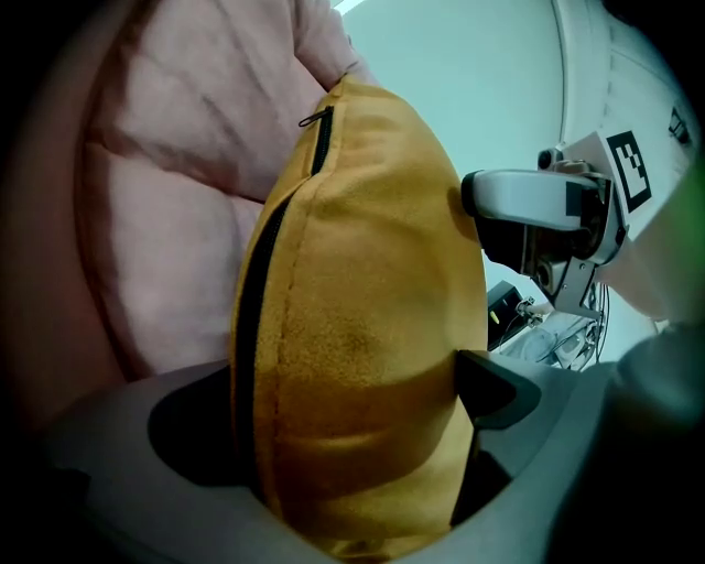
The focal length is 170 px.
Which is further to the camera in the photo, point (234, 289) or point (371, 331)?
point (234, 289)

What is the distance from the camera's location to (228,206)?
0.110 metres

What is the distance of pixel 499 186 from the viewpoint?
0.061 metres

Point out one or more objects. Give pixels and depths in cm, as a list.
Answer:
- pillow (364, 331): 7.2 cm

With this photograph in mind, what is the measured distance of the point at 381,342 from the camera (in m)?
0.074

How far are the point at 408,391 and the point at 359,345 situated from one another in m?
0.040

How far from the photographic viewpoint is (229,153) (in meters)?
0.082

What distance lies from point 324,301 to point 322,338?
1.6 centimetres

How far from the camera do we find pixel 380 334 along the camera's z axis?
75mm

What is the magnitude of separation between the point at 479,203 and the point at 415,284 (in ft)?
0.177

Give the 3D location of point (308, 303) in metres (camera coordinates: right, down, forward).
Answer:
(-0.019, 0.011, 0.068)

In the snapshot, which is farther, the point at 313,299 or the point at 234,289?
the point at 234,289

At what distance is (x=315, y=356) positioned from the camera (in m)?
0.065

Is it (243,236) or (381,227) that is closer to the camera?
(381,227)

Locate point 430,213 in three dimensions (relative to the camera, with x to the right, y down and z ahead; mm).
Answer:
(48, -41, 96)

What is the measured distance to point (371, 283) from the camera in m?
0.077

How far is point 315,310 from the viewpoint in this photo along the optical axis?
68 mm

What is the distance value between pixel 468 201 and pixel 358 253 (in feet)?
0.211
